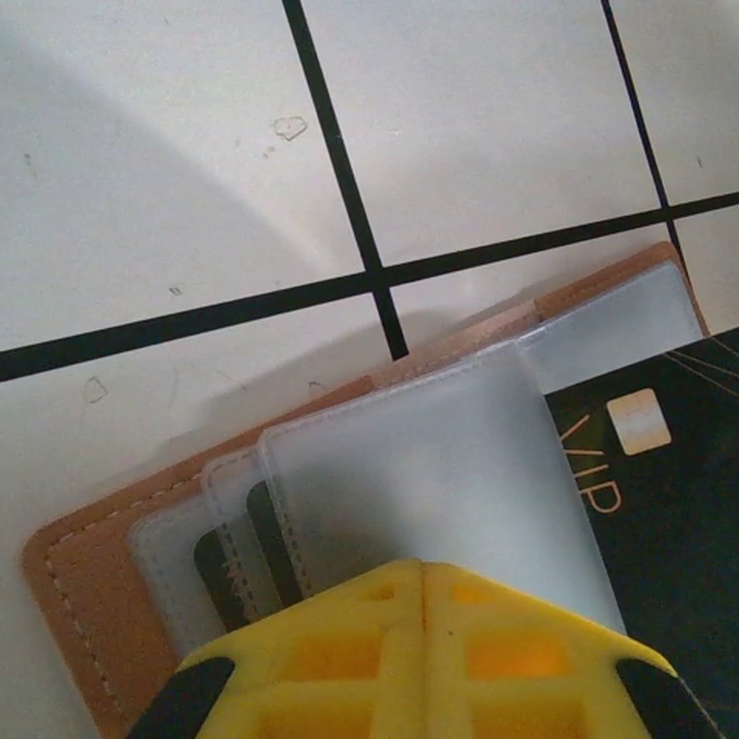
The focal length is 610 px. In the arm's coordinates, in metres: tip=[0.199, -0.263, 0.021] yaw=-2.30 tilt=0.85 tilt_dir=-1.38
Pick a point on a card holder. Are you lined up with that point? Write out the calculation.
Card holder: pixel (73, 598)
Spot straight below the gripper: (369, 583)
Error right in the image ≈ -0.046 m
Error up in the image ≈ 0.002 m
Image right, in the arm's axes = (cos(yaw), sin(yaw)) = (cos(-2.30), sin(-2.30)) = (-0.666, -0.746)
Image up, in the arm's axes = (-sin(yaw), cos(yaw)) = (0.746, -0.666)
Move = error right * image right + error up * image up = -0.046 * (-0.666, -0.746) + 0.002 * (0.746, -0.666) = (0.032, 0.033) m
New position = tip + move = (0.199, -0.263) + (0.032, 0.033) = (0.231, -0.230) m
Distance to move = sqrt(0.032^2 + 0.033^2) = 0.046 m
Lined up (within 0.02 m)? 0.046 >= 0.02, so no
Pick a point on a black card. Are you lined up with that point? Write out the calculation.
Black card: pixel (685, 491)
Spot straight below the gripper: (369, 583)
Error right in the image ≈ 0.049 m
Error up in the image ≈ 0.014 m
Image right, in the arm's axes = (cos(yaw), sin(yaw)) = (cos(-2.30), sin(-2.30)) = (-0.666, -0.746)
Image up, in the arm's axes = (-sin(yaw), cos(yaw)) = (0.746, -0.666)
Move = error right * image right + error up * image up = 0.049 * (-0.666, -0.746) + 0.014 * (0.746, -0.666) = (-0.022, -0.046) m
New position = tip + move = (0.199, -0.263) + (-0.022, -0.046) = (0.177, -0.309) m
Distance to move = sqrt((-0.022)^2 + (-0.046)^2) = 0.051 m
Lined up (within 0.02 m)? 0.051 >= 0.02, so no
